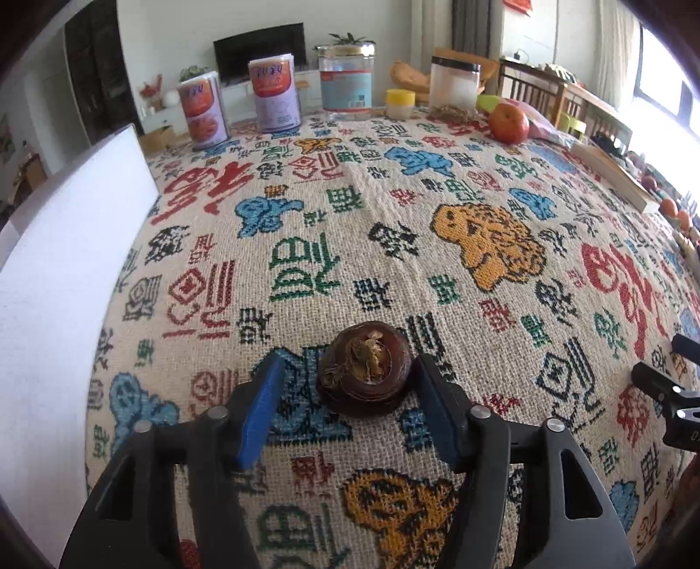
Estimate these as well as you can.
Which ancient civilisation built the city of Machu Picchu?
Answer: Machu Picchu was built by the Inca civilisation.
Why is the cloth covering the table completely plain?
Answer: The cloth is not plain, as it is covered with colourful animal figures and character-like designs.
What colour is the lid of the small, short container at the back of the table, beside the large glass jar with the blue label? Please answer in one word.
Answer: Yellow
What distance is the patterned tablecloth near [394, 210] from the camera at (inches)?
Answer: 7.8 inches
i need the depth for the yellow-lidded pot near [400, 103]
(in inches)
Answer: 13.5 inches
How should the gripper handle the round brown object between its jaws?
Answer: It should close slowly and evenly on both sides of the object, using only gentle force so that it neither rolls away nor is crushed.
